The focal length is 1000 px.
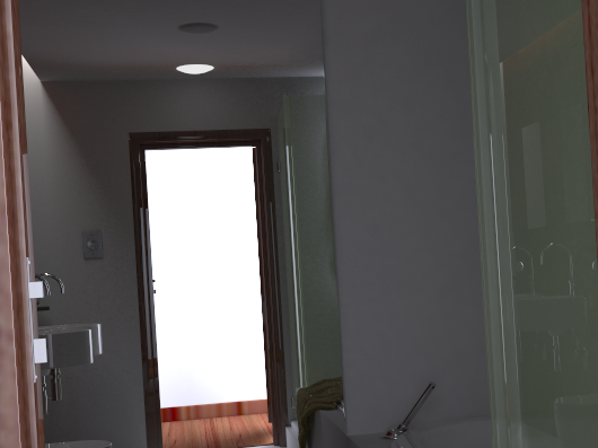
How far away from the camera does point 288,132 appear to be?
3826 mm

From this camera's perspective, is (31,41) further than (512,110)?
Yes

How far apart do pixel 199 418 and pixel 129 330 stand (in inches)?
16.3

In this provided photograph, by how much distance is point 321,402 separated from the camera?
3785 mm

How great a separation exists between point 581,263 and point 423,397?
2.07m

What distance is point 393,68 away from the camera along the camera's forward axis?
12.8 ft

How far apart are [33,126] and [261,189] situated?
2.76 feet

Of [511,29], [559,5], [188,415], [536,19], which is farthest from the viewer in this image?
[188,415]

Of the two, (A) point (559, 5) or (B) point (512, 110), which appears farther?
(B) point (512, 110)

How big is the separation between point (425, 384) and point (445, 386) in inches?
3.1

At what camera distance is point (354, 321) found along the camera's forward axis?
384cm

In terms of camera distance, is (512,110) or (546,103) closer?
(546,103)

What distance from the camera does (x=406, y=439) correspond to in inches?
135

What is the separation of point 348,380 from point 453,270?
597 millimetres

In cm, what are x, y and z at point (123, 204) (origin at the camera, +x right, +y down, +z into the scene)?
(-64, -7, 374)

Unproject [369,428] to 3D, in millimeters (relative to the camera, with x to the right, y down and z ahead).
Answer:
(271, 787, 3822)

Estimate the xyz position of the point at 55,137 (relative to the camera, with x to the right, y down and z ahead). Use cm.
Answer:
(-87, -31, 373)

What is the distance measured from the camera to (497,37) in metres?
2.01

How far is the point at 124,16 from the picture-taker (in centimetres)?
378

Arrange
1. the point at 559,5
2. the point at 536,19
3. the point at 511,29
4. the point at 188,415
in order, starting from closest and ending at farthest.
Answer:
1. the point at 559,5
2. the point at 536,19
3. the point at 511,29
4. the point at 188,415

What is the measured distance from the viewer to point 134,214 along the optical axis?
12.3 feet

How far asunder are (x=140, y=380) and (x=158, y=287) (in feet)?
1.14

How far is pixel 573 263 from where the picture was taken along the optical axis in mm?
1660
